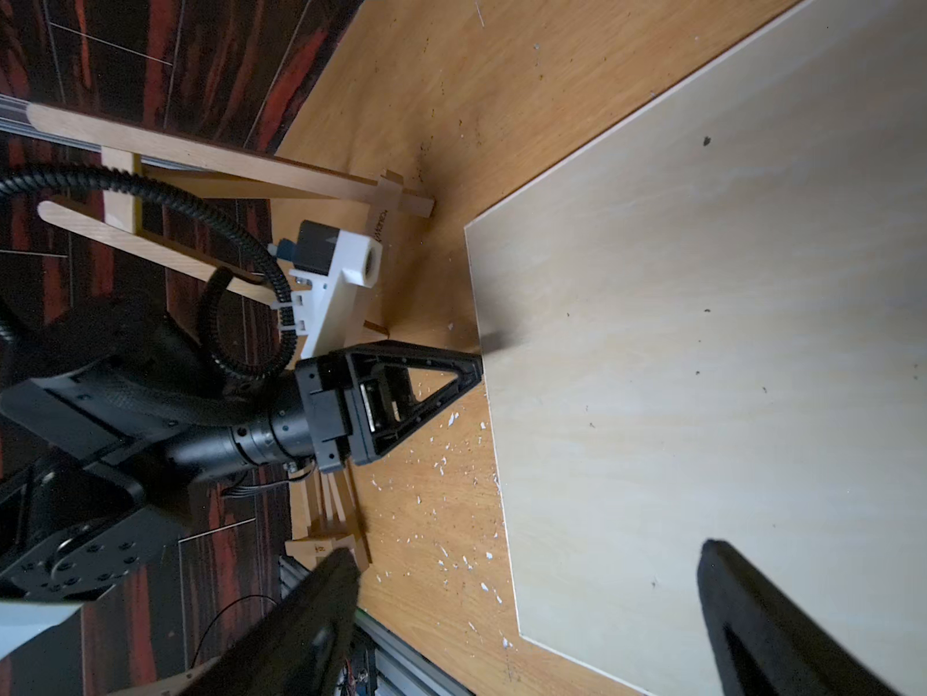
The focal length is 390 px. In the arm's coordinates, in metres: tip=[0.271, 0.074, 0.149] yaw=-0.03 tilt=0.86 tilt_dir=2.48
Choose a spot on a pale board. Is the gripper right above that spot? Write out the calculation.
Pale board: pixel (774, 312)
Going straight down, the gripper lands at: (718, 457)
Offset right in the picture ≈ 0.024 m
Offset up in the picture ≈ 0.066 m
Picture right, in the arm's axes = (cos(yaw), sin(yaw)) = (cos(-0.03), sin(-0.03)) = (1.000, -0.030)
Picture up, in the arm's axes = (-sin(yaw), cos(yaw)) = (0.030, 1.000)
Move = offset right × picture right + offset up × picture up = 0.024 × (1.000, -0.030) + 0.066 × (0.030, 1.000) = (0.026, 0.065) m
New position = tip + move = (0.271, 0.074) + (0.026, 0.065) = (0.297, 0.139) m
Distance to move = √(0.026² + 0.065²) = 0.070 m
Lined up (within 0.02 m)? 0.070 ≥ 0.02, so no
